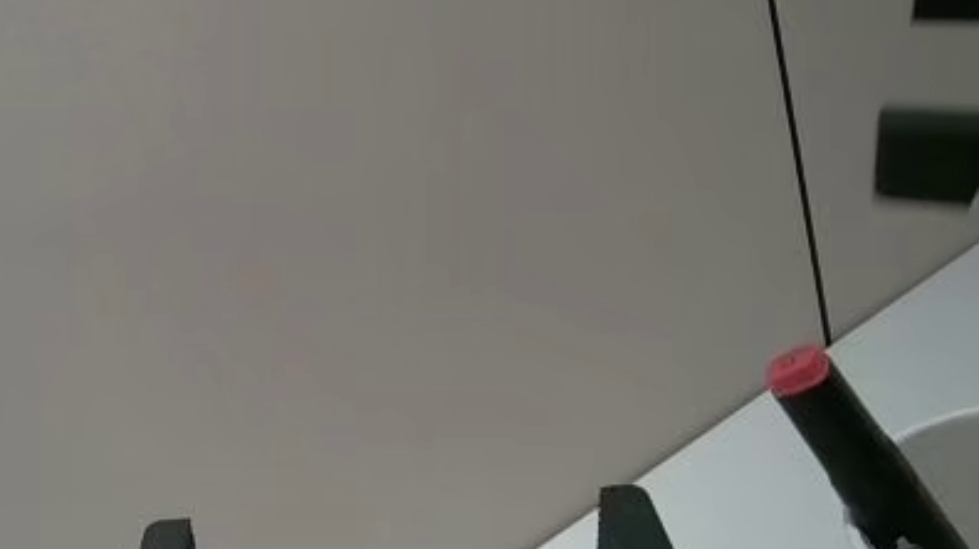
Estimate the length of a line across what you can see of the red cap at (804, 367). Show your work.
True size ≈ 1.4 cm
Edges: (770, 384), (828, 356)
Size in the image = √((828 - 770)² + (384 - 356)²) = 64 px
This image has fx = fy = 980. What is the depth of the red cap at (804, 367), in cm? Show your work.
Distance = focal length · true size / size in the image = 980 · 1.4 / 64 = 21.4 cm
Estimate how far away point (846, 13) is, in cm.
47.2
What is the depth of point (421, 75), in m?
0.364
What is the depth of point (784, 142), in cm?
46.4
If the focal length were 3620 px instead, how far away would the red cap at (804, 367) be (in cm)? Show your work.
Distance = focal length · true size / size in the image = 3620 · 1.4 / 64 = 79.2 cm
